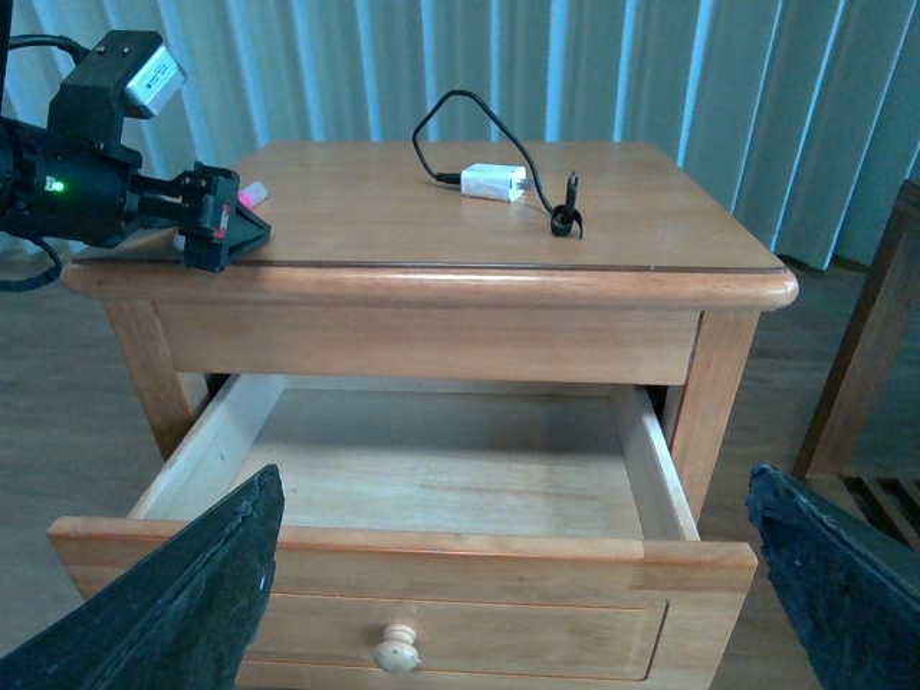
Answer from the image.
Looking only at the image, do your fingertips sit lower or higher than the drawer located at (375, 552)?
higher
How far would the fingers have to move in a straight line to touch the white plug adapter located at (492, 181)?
40.9 centimeters
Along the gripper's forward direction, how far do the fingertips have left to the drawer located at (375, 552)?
12.4 centimeters
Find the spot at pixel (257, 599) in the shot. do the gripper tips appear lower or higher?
higher
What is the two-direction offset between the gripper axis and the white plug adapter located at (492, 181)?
1.7 centimeters to the right / 4.6 centimeters down
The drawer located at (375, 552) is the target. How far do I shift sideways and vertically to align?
5.2 centimeters to the left / 16.4 centimeters down
